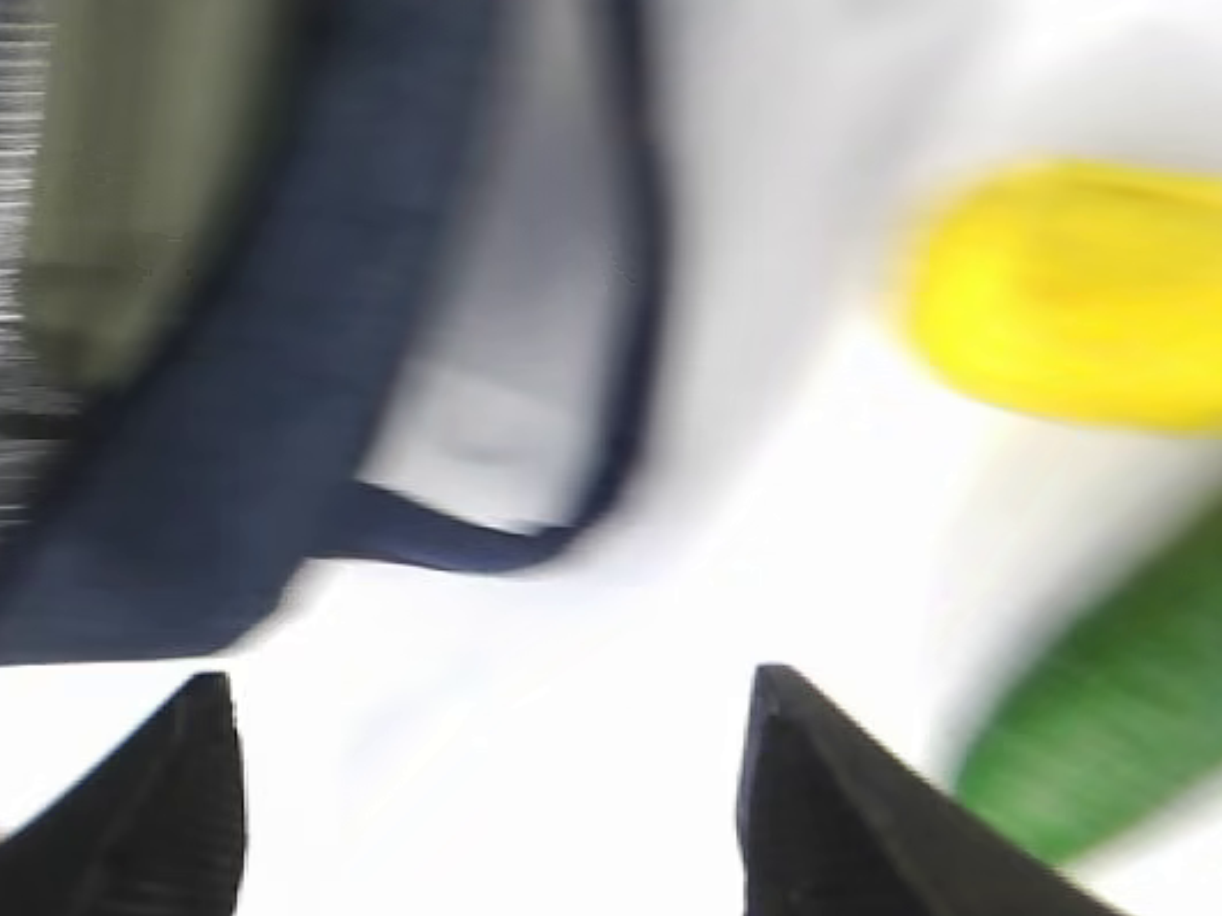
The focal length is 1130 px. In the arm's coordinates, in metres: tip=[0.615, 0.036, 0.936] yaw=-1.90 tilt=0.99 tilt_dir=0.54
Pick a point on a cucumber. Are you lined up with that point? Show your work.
Cucumber: pixel (1110, 691)
Spot straight below the gripper: (1071, 706)
Offset right in the image ≈ 0.008 m
Offset up in the image ≈ 0.003 m
Image right, in the arm's axes = (cos(yaw), sin(yaw)) = (cos(-1.90), sin(-1.90)) = (-0.323, -0.946)
Image up, in the arm's axes = (-sin(yaw), cos(yaw)) = (0.946, -0.323)
Move = offset right · image right + offset up · image up = 0.008 · (-0.323, -0.946) + 0.003 · (0.946, -0.323) = (0.000, -0.009) m
Target = tip + move = (0.615, 0.036) + (0.000, -0.009) = (0.615, 0.027) m
Distance to move = √(0.000² + (-0.009)²) = 0.009 m
Lined up (within 0.02 m)? 0.009 < 0.02, so yes
